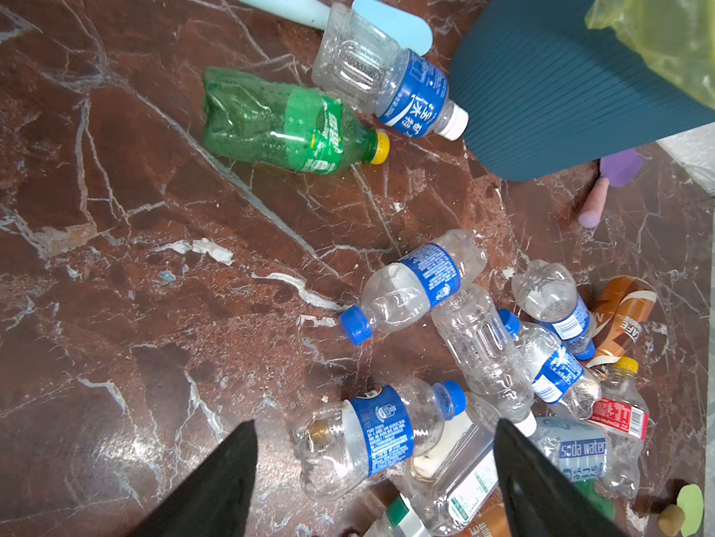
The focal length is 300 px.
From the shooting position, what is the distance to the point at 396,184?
0.33m

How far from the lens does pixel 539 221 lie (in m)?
0.41

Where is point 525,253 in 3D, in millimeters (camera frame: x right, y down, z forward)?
(226, -18, 391)

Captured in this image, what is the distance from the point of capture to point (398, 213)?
32.5cm

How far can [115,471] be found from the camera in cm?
22.4

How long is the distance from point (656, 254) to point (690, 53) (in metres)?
0.51

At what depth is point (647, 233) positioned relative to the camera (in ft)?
1.67

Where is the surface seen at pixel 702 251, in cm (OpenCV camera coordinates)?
(71.9, -3.3, 58.3)

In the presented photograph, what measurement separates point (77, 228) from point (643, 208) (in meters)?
0.77

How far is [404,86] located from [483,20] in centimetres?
14.2

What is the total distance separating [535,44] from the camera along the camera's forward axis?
0.827ft

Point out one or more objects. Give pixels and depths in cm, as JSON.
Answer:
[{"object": "blue label", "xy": [379, 436], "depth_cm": 23.5}]

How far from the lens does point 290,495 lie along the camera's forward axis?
10.36 inches

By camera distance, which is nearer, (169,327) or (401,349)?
(169,327)

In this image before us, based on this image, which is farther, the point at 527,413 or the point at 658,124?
the point at 527,413

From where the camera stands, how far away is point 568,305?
318mm

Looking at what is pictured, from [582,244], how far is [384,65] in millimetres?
388

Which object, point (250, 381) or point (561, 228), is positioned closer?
point (250, 381)
